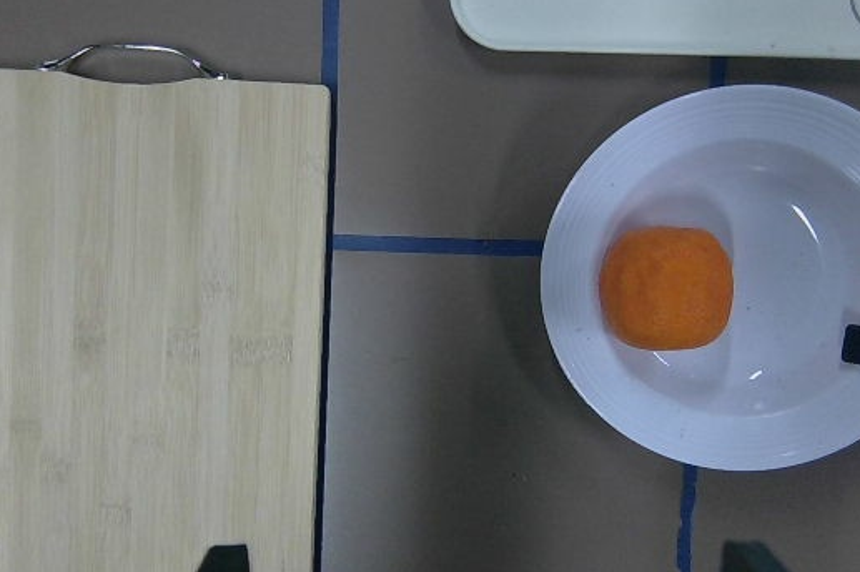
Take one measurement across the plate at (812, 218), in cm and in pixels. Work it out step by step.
Physical span ≈ 23.2 cm
Opposite edges: (743, 85), (743, 471)
Span in pixels = 471 - 85 = 386 px
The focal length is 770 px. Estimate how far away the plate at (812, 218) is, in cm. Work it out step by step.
Depth = focal length · physical span / span in pixels = 770 · 23.2 / 386 = 46.3 cm
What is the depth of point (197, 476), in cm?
47.4
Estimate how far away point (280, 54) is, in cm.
47.1
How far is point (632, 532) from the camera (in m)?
0.501
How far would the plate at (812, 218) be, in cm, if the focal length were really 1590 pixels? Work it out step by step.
Depth = focal length · physical span / span in pixels = 1590 · 23.2 / 386 = 95.6 cm
